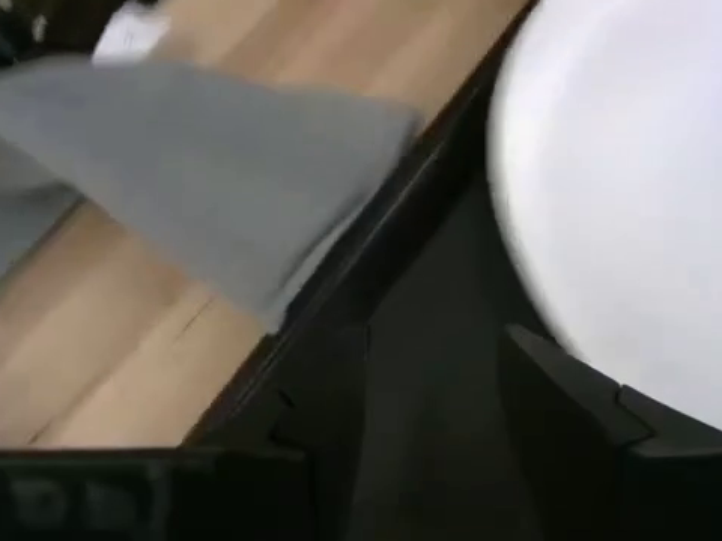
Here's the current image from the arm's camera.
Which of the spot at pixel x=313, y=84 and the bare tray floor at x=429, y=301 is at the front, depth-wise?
the bare tray floor at x=429, y=301
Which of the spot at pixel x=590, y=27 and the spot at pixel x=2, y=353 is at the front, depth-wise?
the spot at pixel x=590, y=27
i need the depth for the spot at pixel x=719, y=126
18.4 centimeters
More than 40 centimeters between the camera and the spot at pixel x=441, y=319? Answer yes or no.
no
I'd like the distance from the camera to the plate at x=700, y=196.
17.6 centimeters
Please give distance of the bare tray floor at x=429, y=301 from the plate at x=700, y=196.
11.0 centimeters
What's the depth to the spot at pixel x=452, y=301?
18.4 centimeters
